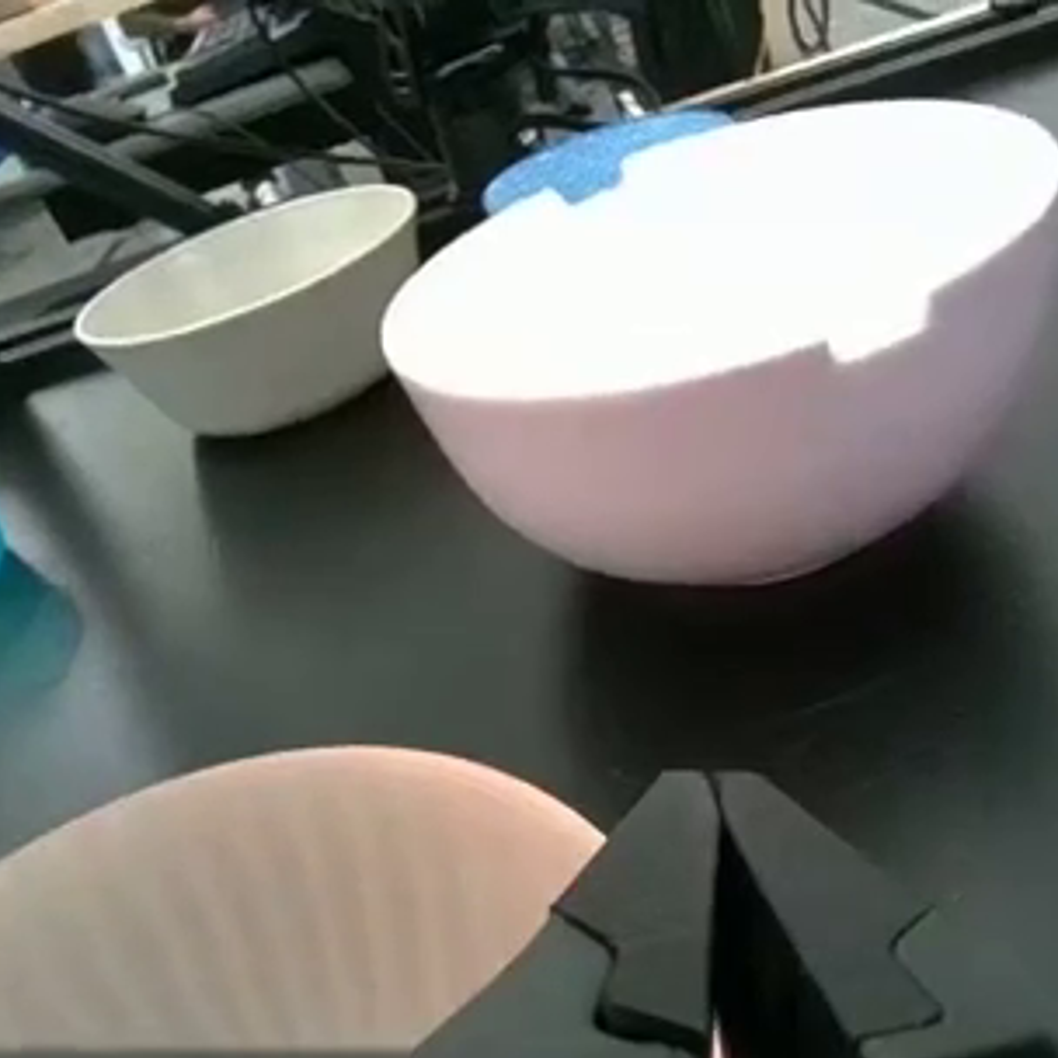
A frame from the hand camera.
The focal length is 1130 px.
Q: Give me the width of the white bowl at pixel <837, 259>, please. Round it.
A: 15 cm
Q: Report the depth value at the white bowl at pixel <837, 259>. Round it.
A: 36 cm
